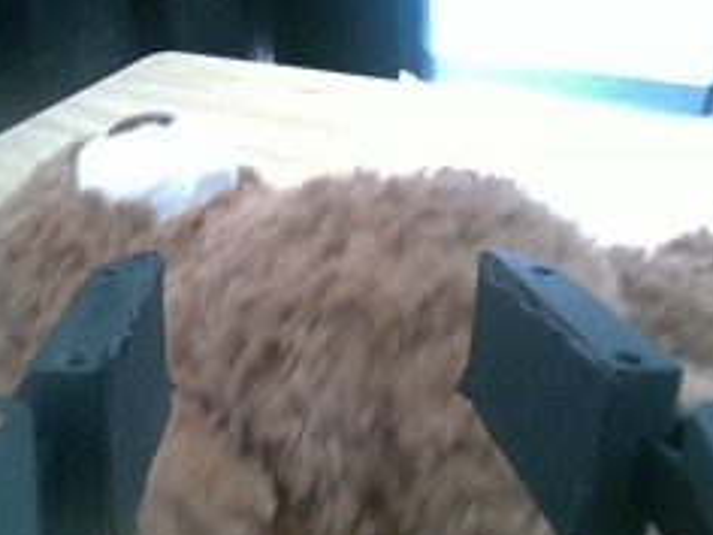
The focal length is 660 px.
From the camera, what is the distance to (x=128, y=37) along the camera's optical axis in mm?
1358

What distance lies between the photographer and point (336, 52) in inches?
69.03

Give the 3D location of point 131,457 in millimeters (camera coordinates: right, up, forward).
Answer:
(-27, -22, 74)

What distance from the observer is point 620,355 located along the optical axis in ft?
0.245

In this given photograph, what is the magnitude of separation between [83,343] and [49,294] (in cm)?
16.7

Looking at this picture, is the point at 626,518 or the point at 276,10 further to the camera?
the point at 276,10

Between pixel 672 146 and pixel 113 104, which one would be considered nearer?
pixel 672 146

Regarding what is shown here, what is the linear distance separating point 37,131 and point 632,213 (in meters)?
0.468

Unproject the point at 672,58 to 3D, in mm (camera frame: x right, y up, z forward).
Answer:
(772, 519, 1743)

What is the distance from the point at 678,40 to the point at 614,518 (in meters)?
1.889

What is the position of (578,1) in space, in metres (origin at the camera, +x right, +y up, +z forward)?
(0.555, 0.678, 1.755)

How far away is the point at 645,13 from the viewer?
67.37 inches

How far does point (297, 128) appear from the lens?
0.486 meters

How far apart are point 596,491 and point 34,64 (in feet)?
4.488

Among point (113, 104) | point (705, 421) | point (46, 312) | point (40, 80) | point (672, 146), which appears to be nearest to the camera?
point (705, 421)

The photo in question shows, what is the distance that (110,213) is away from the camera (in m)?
0.221

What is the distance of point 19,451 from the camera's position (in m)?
0.057

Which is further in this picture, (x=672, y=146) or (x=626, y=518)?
(x=672, y=146)

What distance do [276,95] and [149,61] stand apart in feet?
0.657

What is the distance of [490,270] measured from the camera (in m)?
0.098

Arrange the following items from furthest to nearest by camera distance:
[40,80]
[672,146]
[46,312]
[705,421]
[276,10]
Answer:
[276,10] > [40,80] > [672,146] > [46,312] > [705,421]

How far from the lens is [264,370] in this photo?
16.9 cm

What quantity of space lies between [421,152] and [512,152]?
55 mm
